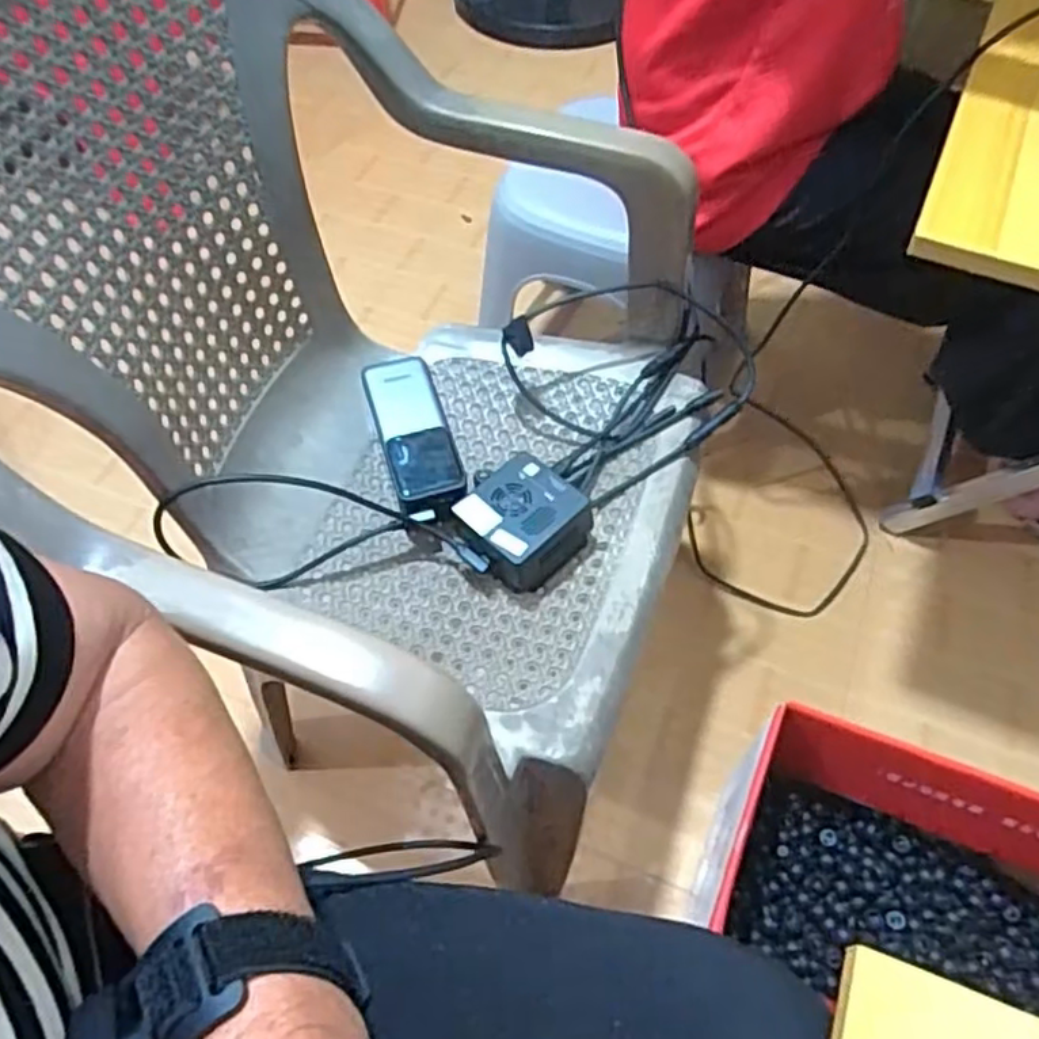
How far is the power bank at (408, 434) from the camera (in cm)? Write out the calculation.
Edge pixels: (391, 360), (437, 506)
Physical size ~ 11.8 cm
Size in the image = sqrt((437 - 391)**2 + (506 - 360)**2) = 153 px
Focal length ~ 830 px
Depth = focal length * physical size / size in the image = 830 * 11.8 / 153 = 64.0 cm
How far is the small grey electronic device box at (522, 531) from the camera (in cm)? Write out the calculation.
Edge pixels: (576, 486), (489, 574)
Physical size ~ 9.1 cm
Size in the image = sqrt((576 - 489)**2 + (574 - 486)**2) = 124 px
Depth = focal length * physical size / size in the image = 830 * 9.1 / 124 = 60.9 cm
